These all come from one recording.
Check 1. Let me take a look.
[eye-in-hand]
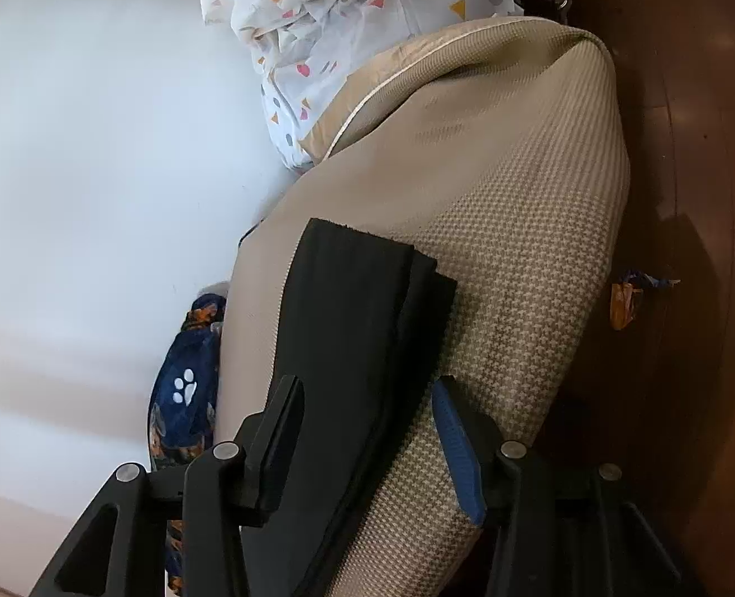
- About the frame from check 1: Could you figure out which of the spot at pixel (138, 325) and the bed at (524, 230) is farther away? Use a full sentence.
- Depth comparison of the spot at pixel (138, 325) and the bed at (524, 230): the farther is the spot at pixel (138, 325).
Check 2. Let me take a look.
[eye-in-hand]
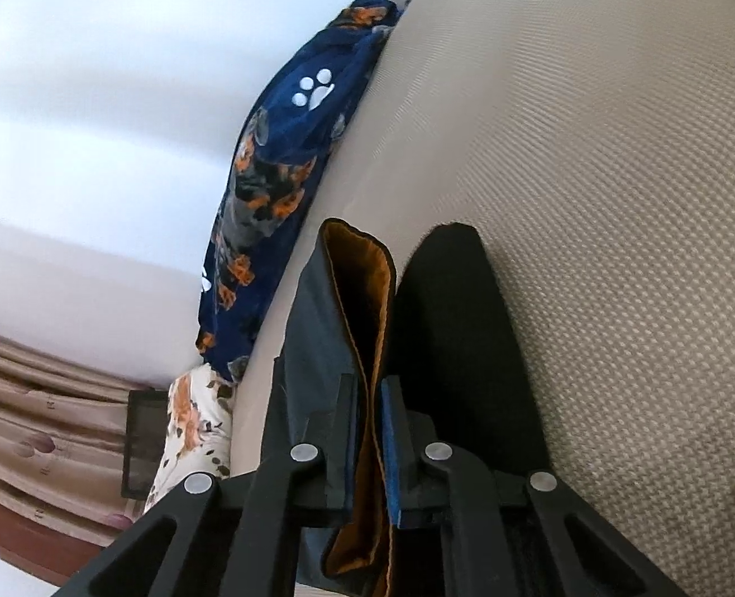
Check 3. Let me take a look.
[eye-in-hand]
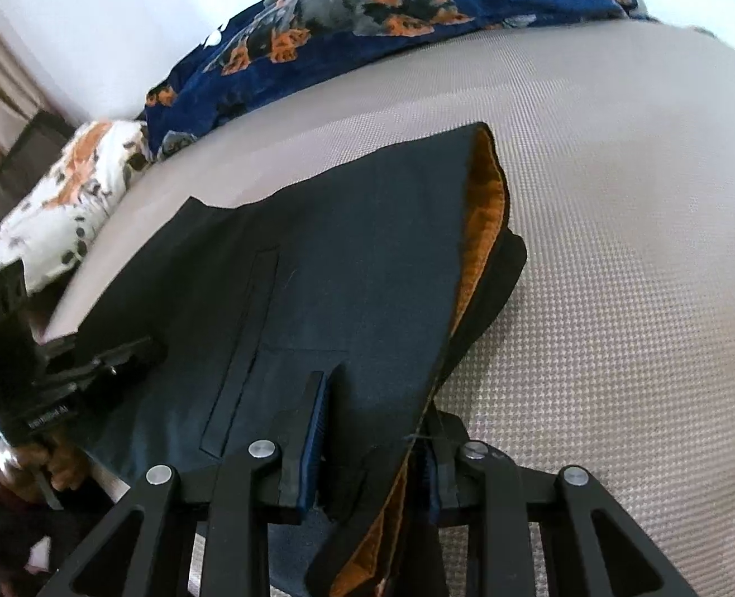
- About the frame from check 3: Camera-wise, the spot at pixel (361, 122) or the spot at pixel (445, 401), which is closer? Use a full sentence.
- Of the spot at pixel (445, 401) and the spot at pixel (361, 122), the one nearer the lens is the spot at pixel (445, 401).
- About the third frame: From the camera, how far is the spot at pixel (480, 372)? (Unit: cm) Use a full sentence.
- Along the camera's viewing axis, the spot at pixel (480, 372) is 13.5 cm out.
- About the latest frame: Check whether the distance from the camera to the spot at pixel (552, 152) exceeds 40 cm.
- no
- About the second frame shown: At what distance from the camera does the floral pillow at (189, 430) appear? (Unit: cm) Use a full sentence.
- The floral pillow at (189, 430) has a depth from the camera of 91.6 cm.
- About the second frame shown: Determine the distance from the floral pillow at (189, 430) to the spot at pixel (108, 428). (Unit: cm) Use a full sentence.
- The spot at pixel (108, 428) lies at a distance from the floral pillow at (189, 430) of about 54.1 cm.
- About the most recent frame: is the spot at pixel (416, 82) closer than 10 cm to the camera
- no
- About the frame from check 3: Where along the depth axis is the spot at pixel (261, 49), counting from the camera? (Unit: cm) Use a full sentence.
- Measured from the camera, the spot at pixel (261, 49) is 39.9 cm away.
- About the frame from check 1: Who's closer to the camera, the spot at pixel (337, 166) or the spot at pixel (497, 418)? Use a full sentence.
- Looking at the spot at pixel (337, 166) and the spot at pixel (497, 418), what sits nearer the lens is the spot at pixel (497, 418).
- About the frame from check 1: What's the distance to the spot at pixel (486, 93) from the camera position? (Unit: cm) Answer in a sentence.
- The camera's distance to the spot at pixel (486, 93) comes out to 23.0 cm.
